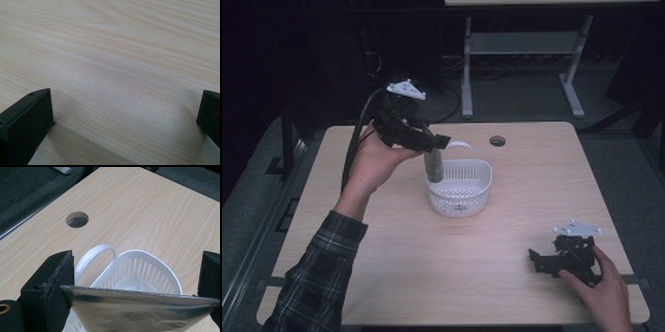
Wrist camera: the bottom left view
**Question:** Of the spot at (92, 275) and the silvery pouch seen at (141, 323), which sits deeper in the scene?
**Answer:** the spot at (92, 275)

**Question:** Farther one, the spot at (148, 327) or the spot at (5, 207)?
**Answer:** the spot at (5, 207)

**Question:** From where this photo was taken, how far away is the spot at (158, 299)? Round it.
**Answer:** 3 in

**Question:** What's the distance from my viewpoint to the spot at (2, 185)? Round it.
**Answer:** 62 in

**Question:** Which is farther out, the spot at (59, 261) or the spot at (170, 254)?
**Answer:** the spot at (170, 254)

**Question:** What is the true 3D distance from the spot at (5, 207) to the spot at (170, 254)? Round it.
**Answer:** 53 in

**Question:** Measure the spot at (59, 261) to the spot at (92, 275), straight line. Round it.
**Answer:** 12 in

